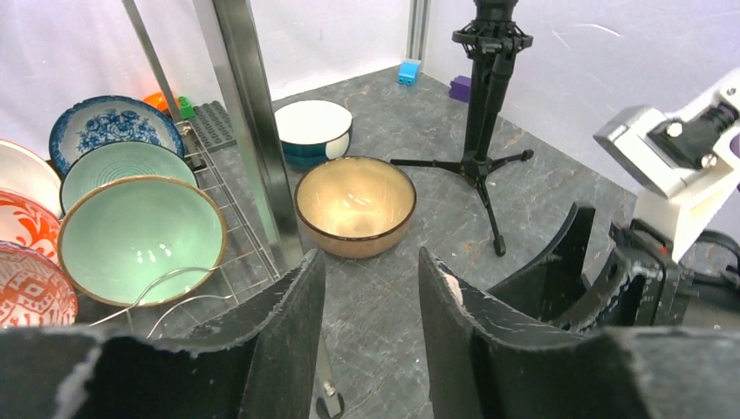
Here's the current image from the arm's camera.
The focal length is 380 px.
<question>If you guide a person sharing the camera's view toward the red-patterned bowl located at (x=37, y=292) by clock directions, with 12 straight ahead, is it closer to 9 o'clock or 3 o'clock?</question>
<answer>9 o'clock</answer>
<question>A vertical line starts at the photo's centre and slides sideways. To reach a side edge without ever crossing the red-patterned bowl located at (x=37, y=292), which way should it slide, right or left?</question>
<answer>right</answer>
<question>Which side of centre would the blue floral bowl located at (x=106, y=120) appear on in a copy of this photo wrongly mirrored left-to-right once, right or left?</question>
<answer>right</answer>
